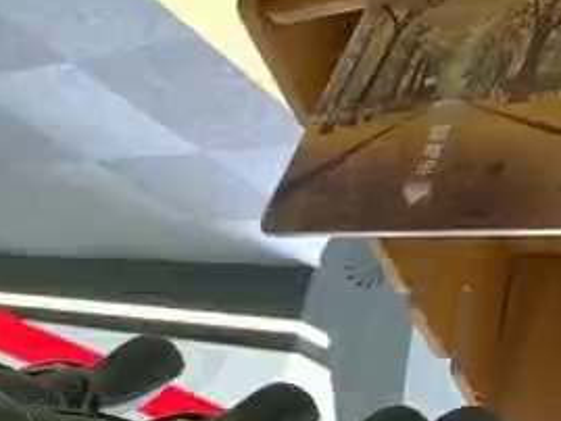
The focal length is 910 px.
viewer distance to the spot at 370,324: 1.3 m
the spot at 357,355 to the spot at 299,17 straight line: 1.2 m
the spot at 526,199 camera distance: 0.1 m
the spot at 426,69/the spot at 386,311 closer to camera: the spot at 426,69
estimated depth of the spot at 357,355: 1.3 m
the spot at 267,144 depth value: 2.4 m
